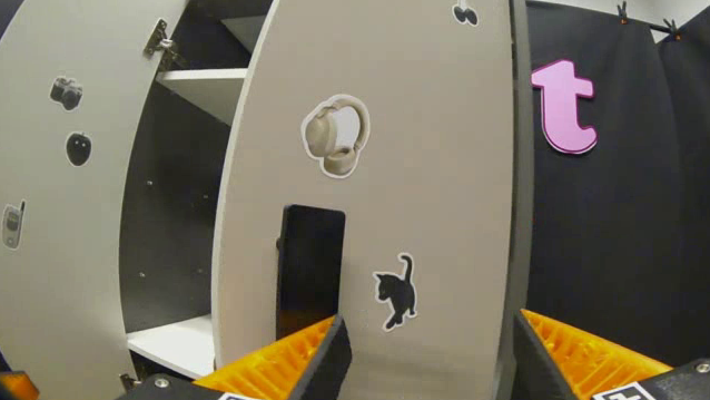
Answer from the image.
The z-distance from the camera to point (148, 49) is 0.41 m.
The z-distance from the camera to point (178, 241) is 0.60 m.
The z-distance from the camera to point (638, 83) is 0.64 m.
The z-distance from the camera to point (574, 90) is 0.68 m.
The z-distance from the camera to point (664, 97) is 0.62 m.
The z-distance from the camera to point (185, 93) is 0.51 m.
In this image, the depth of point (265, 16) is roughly 0.51 m.
